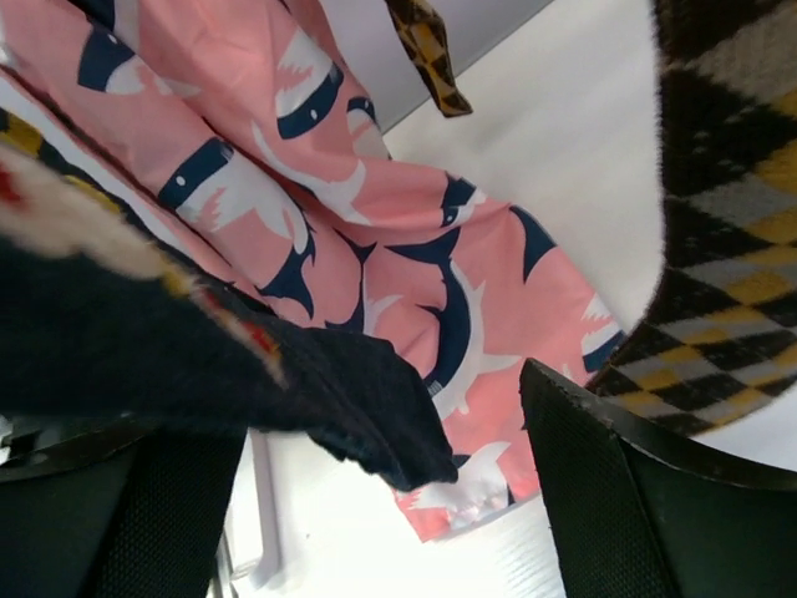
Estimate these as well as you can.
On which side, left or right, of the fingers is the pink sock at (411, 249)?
Right.

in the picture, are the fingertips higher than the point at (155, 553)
Yes.

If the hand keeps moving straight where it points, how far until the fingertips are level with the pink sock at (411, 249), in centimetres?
Roughly 18.7 cm.

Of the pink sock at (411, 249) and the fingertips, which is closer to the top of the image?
The pink sock at (411, 249).

